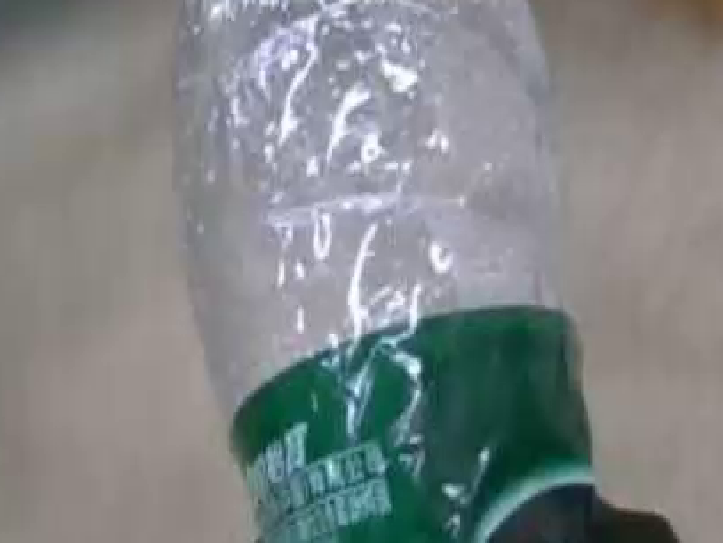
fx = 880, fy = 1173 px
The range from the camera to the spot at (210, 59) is 11.5 centimetres.
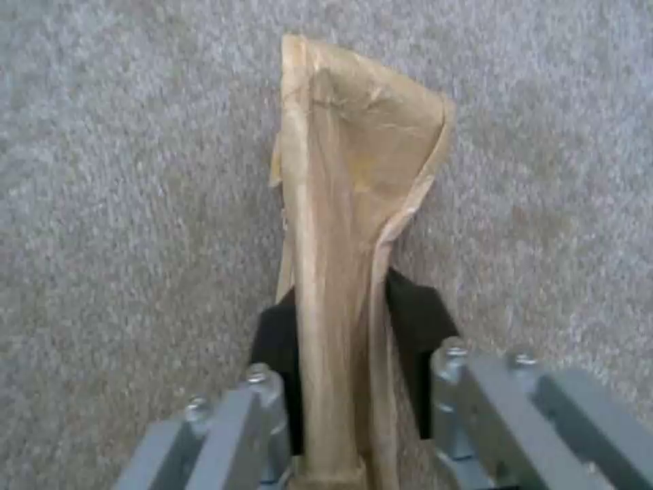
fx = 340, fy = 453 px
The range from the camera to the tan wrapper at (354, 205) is 12.5 centimetres.
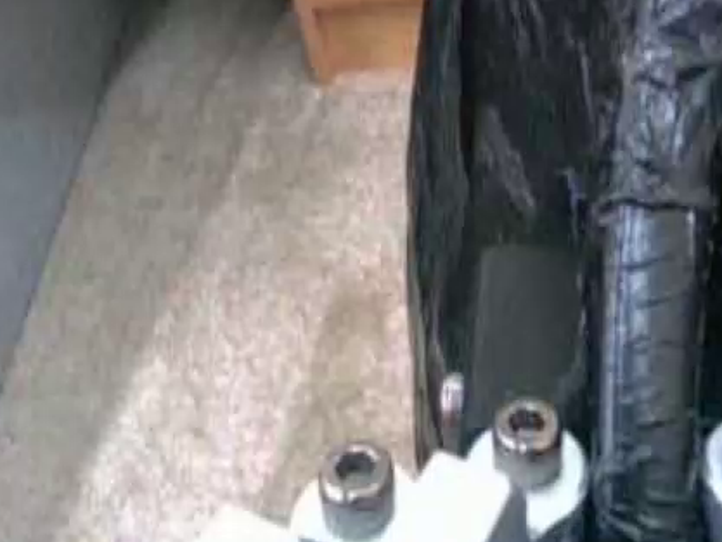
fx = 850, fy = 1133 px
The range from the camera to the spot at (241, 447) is 50.5 centimetres.
